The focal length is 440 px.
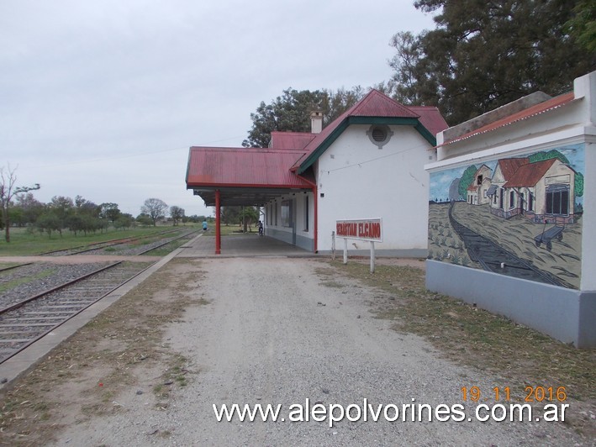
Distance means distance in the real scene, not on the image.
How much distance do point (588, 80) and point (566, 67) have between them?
791 inches

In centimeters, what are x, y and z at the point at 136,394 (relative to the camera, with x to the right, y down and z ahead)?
(-158, 167, 427)

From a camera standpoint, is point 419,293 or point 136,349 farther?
point 419,293

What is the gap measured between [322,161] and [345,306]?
35.7ft

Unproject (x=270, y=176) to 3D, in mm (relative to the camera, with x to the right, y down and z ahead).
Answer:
(-1224, -2102, 19282)

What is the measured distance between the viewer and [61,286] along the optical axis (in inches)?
457

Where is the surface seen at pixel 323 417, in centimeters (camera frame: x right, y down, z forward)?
(22, 169, 381)

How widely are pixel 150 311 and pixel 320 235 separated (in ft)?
36.7

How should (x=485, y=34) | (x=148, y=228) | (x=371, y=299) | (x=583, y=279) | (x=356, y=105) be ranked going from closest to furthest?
(x=583, y=279) → (x=371, y=299) → (x=356, y=105) → (x=485, y=34) → (x=148, y=228)

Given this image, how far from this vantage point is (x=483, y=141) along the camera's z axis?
8074 mm

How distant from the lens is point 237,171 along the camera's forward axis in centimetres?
1910

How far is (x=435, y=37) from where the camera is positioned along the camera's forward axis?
2696 cm

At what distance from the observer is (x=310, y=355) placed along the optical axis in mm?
5422

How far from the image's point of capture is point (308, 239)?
20.3 metres

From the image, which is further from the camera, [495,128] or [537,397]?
[495,128]

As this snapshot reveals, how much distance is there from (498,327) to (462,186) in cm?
280

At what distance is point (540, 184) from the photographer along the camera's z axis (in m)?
6.23

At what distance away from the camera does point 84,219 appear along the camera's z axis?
43554mm

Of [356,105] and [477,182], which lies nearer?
[477,182]

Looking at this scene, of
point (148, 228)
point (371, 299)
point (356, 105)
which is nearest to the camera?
point (371, 299)

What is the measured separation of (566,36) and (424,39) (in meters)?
8.44

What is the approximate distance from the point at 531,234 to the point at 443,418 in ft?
12.2

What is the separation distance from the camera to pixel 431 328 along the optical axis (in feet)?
21.8
